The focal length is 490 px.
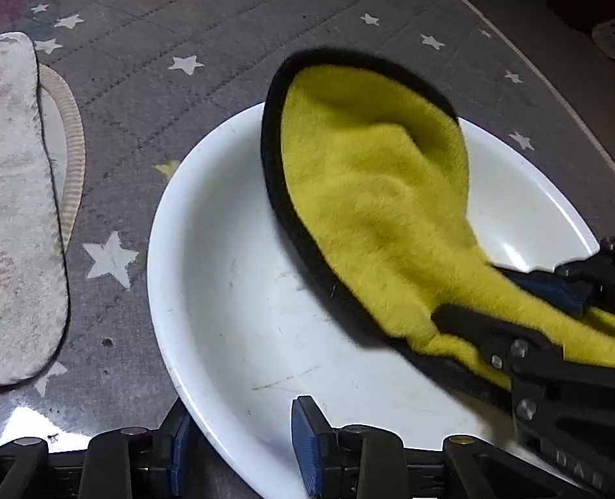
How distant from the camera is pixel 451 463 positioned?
8.7 centimetres

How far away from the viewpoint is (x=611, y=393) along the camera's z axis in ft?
0.440

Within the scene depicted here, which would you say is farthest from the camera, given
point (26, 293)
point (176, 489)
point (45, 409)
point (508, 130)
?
point (508, 130)

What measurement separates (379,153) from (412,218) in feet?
0.114

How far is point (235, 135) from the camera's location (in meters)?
0.209

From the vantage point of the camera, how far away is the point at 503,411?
0.642 feet

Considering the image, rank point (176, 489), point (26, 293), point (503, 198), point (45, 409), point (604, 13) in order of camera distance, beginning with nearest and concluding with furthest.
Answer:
point (176, 489), point (45, 409), point (26, 293), point (503, 198), point (604, 13)

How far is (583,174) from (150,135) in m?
0.331

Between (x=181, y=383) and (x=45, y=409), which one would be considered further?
(x=45, y=409)

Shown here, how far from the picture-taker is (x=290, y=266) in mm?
215

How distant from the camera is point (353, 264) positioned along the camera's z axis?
0.667 ft

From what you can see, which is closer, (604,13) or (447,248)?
(447,248)

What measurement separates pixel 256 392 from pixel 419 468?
0.081m

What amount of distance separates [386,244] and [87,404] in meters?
0.138

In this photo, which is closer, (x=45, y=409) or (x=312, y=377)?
(x=45, y=409)

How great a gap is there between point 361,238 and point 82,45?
24.7 centimetres

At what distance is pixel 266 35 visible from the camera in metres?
0.350

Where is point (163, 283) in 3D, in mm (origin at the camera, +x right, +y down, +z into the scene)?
(-49, 11, 159)

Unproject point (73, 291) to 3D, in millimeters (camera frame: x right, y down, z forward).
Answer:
(-99, 17, 189)

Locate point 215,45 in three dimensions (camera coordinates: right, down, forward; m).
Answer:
(-0.062, -0.150, 0.327)

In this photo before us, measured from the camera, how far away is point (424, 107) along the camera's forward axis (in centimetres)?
22.5

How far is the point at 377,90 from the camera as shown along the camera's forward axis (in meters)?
0.219

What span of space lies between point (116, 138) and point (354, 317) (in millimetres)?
161
